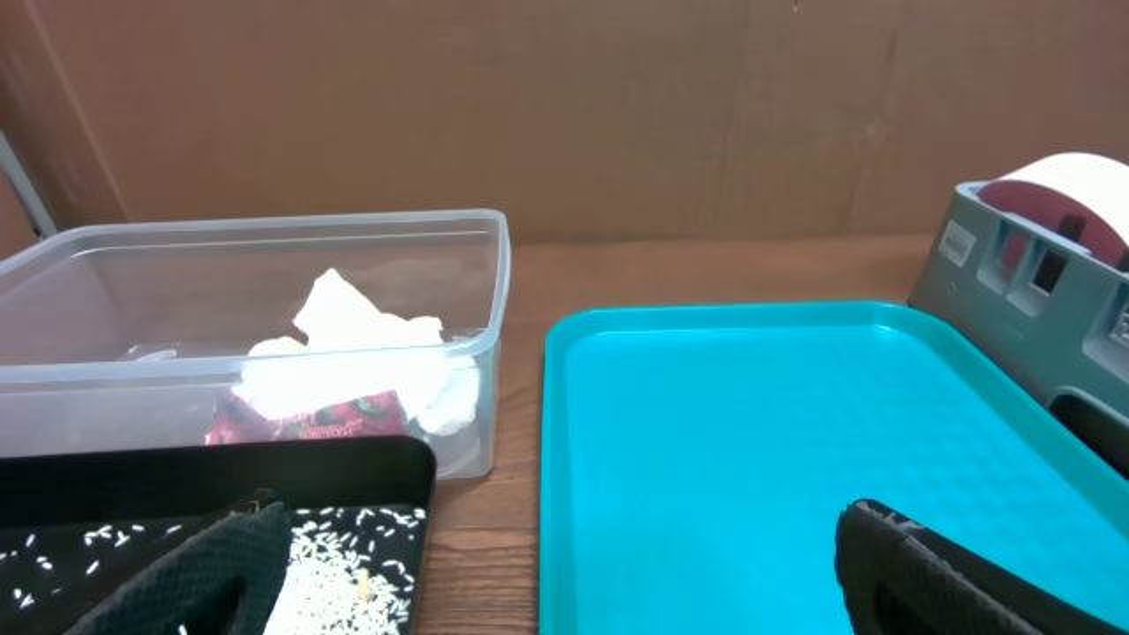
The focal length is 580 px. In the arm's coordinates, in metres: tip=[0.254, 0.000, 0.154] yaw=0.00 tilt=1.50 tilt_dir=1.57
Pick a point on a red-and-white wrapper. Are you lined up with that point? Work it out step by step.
Red-and-white wrapper: pixel (306, 422)
Going straight down, the gripper lands: below the picture
Error right in the picture ≈ -0.129 m
Error up in the picture ≈ 0.153 m
Picture right, in the arm's axes = (cos(yaw), sin(yaw)) = (cos(0.00), sin(0.00)) = (1.000, 0.000)
Picture up, in the arm's axes = (-sin(yaw), cos(yaw)) = (0.000, 1.000)
Move = error right × picture right + error up × picture up = -0.129 × (1.000, 0.000) + 0.153 × (0.000, 1.000) = (-0.129, 0.153) m
Target = tip + move = (0.254, 0.000) + (-0.129, 0.153) = (0.125, 0.153) m
Length of the move = √((-0.129)² + 0.153²) = 0.200 m
Lined up (within 0.02 m)? 0.200 ≥ 0.02, so no
